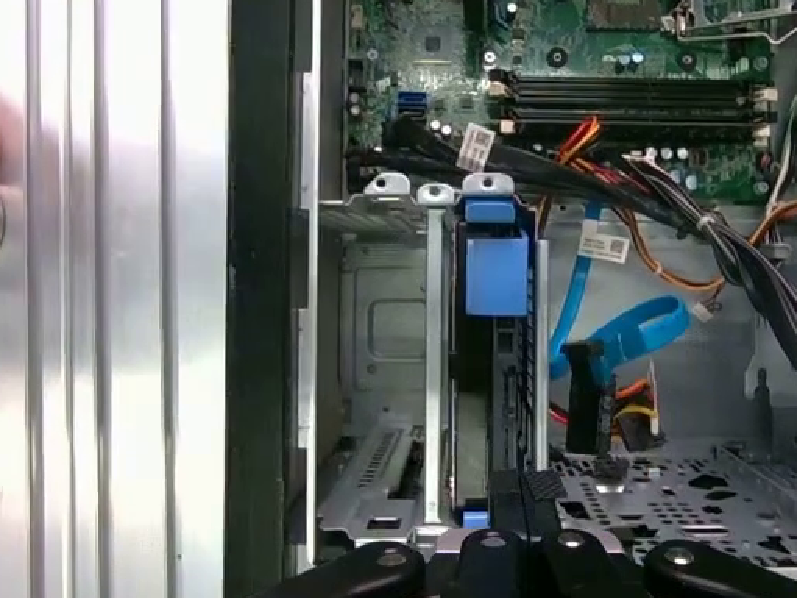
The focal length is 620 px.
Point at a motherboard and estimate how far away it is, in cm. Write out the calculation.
Location: (524, 8)
Edges: (348, 32), (772, 41)
Size in pixels = sqrt((772 - 348)^2 + (41 - 32)^2) = 424 px
Physical size ≈ 24.4 cm
Distance = focal length * physical size / size in pixels = 620 * 24.4 / 424 = 35.7 cm
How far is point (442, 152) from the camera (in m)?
0.288
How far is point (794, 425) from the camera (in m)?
0.333
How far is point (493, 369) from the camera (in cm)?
21.5
